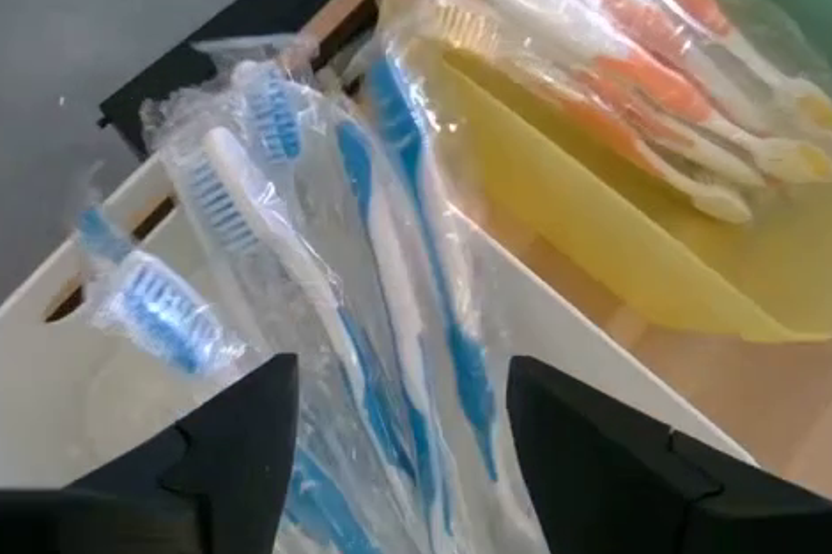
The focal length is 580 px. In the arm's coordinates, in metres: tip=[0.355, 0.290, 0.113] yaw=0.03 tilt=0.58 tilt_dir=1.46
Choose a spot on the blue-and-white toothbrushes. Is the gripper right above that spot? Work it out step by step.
Blue-and-white toothbrushes: pixel (393, 282)
Where the gripper would land: (373, 388)
Gap right in the picture ~ 0.005 m
Gap up in the picture ~ 0.027 m
Picture right, in the arm's axes = (cos(yaw), sin(yaw)) = (cos(0.03), sin(0.03)) = (1.000, 0.030)
Picture up, in the arm's axes = (-sin(yaw), cos(yaw)) = (-0.030, 1.000)
Move = gap right * picture right + gap up * picture up = 0.005 * (1.000, 0.030) + 0.027 * (-0.030, 1.000) = (0.004, 0.027) m
New position = tip + move = (0.355, 0.290) + (0.004, 0.027) = (0.359, 0.317) m
Length of the move = sqrt(0.004**2 + 0.027**2) = 0.027 m
Lined up (within 0.02 m)? 0.027 >= 0.02, so no
